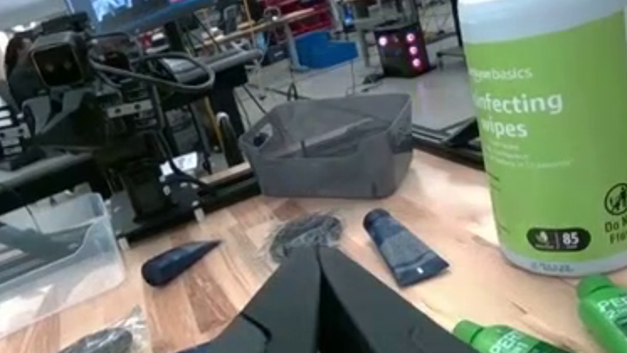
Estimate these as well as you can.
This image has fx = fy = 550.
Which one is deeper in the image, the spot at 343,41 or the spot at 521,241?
the spot at 343,41
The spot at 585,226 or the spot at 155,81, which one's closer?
the spot at 585,226
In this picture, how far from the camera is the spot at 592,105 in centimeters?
38.7 cm
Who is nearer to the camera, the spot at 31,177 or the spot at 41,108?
the spot at 41,108
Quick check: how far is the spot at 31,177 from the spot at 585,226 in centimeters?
96.3 cm
